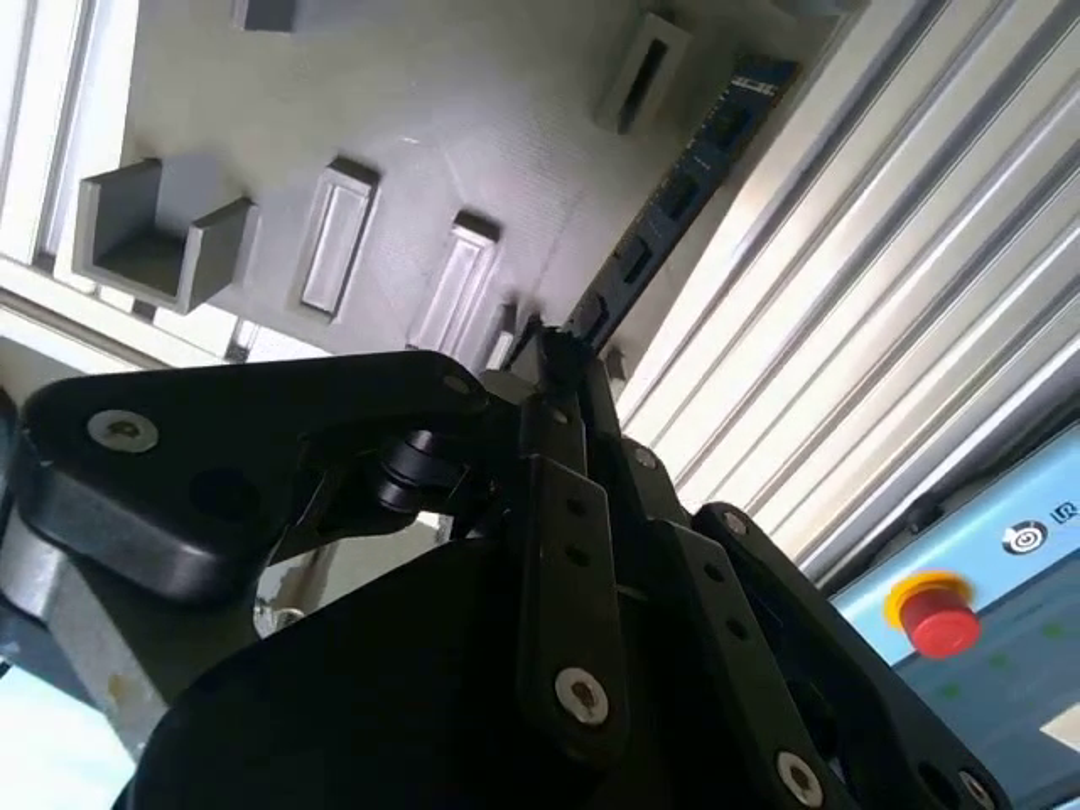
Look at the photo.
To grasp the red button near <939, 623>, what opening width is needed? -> About 2.7 centimeters across.
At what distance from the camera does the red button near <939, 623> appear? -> The depth is 27.9 centimeters.
